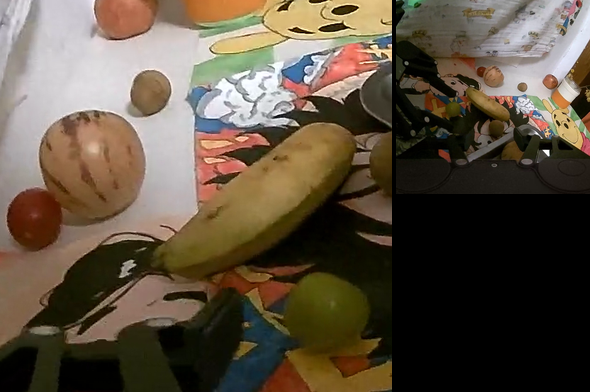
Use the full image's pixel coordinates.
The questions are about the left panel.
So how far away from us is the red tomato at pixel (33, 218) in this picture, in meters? 0.250 m
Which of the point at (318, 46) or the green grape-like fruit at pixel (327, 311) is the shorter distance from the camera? the green grape-like fruit at pixel (327, 311)
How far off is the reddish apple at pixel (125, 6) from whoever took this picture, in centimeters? 48.4 cm
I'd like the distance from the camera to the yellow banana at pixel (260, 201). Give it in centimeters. 19.4 cm
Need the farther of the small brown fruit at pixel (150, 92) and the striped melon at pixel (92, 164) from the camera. the small brown fruit
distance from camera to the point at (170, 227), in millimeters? 242 mm
